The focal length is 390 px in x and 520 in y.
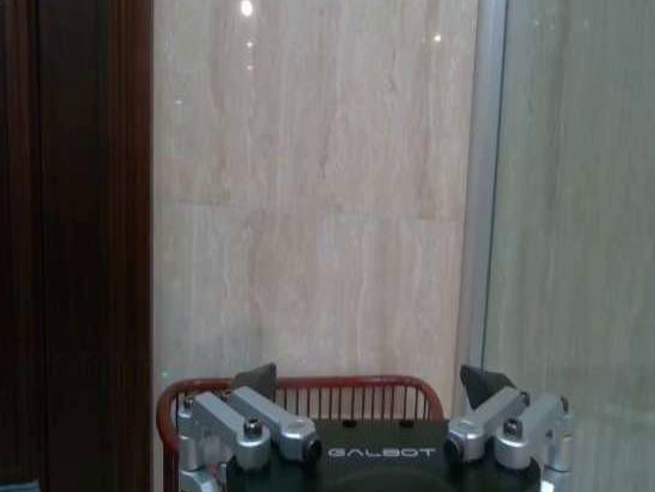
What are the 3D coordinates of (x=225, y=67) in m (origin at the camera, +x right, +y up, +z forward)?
(-0.144, 0.190, 0.562)

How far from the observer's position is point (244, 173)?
576mm

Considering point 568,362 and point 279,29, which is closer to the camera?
point 279,29

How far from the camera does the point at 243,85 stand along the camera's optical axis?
0.567 m

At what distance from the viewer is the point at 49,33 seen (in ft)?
2.013

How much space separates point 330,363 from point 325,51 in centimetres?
35.9

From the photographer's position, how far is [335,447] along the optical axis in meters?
0.132

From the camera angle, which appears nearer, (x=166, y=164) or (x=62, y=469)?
(x=166, y=164)

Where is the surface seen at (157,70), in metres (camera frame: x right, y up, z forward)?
(-0.234, 0.181, 0.550)

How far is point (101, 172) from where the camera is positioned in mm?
633

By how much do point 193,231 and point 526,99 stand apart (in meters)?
0.551

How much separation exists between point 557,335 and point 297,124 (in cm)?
53.3

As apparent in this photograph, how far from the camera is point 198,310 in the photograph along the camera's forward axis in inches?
22.89

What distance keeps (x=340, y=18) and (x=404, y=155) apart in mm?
182

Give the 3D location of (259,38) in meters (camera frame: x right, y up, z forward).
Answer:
(-0.098, 0.223, 0.565)

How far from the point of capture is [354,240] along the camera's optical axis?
0.607 meters

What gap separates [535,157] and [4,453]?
0.950 meters

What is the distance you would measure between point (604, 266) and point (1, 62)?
40.25 inches

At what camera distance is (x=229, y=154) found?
571mm

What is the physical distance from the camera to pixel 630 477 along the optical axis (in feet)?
2.373
